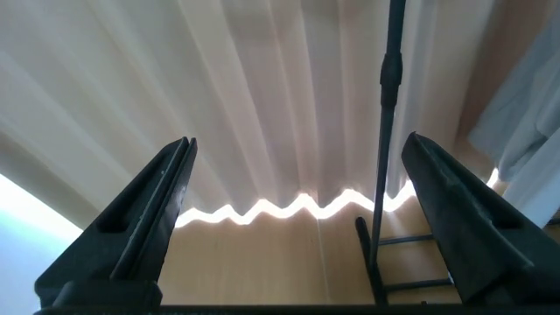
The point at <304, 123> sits 0.827m from the camera.
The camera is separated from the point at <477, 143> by 0.844m.
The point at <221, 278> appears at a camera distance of 1.107m.
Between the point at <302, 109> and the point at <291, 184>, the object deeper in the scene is the point at <291, 184>.
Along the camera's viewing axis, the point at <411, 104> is 0.788m out.
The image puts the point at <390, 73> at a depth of 0.356m.
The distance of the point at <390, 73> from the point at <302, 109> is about 0.437m.
